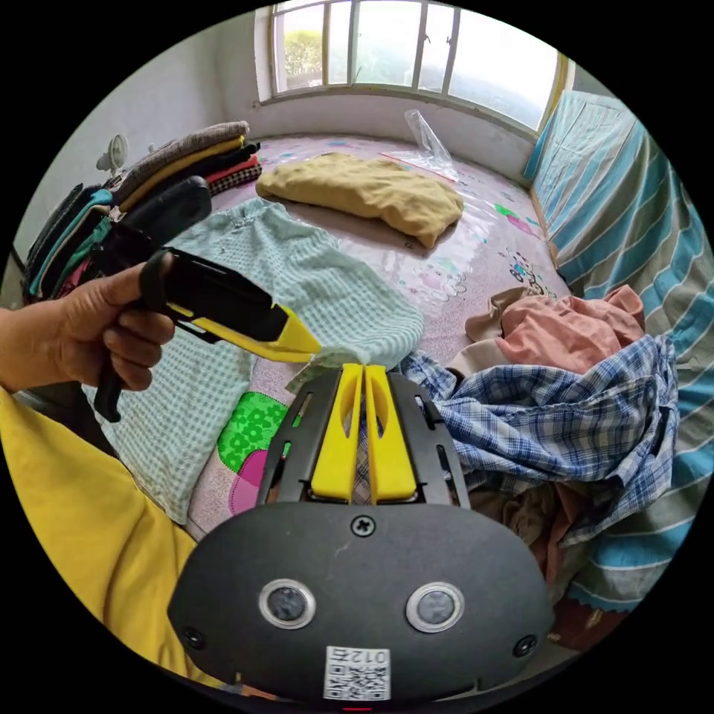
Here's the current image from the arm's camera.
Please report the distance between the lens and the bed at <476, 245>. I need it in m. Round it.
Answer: 0.57 metres
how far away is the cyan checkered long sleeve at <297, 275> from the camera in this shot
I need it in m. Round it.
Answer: 0.46 metres
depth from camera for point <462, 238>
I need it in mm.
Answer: 574 millimetres
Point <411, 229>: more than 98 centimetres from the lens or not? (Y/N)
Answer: N
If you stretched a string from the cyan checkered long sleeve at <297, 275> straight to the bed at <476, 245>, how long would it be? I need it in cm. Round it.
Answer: 59 centimetres
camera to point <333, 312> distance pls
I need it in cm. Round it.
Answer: 40 centimetres
